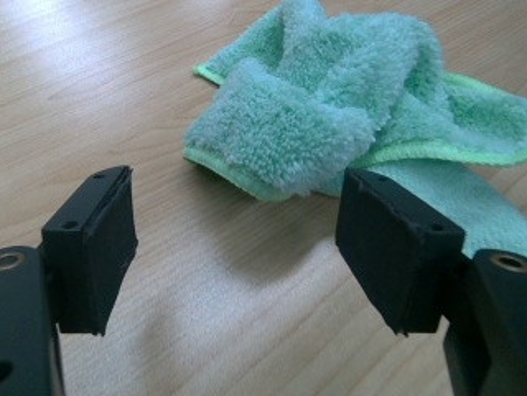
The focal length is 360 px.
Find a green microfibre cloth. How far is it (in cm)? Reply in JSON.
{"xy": [338, 98], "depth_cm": 12.3}
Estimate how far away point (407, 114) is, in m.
0.13
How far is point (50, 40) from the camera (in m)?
0.23
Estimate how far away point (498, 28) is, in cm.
24.0
